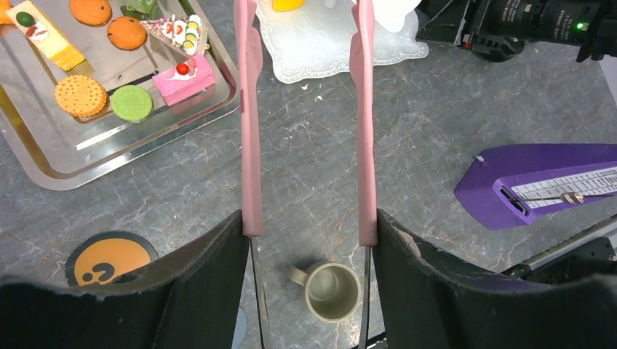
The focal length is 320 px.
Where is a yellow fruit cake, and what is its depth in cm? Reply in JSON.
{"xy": [30, 21], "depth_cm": 33.0}
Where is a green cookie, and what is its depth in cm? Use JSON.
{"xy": [132, 99], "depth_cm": 37.0}
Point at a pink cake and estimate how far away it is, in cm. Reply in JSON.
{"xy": [182, 80], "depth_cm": 36.2}
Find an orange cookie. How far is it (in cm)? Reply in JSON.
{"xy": [127, 35], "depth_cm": 38.1}
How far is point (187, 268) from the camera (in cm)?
8.0
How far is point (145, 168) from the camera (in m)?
0.372
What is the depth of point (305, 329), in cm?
39.2
